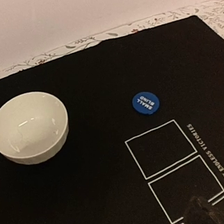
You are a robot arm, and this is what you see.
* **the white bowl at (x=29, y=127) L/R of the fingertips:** Left.
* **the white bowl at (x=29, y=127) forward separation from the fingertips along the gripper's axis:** 25.4 centimeters.
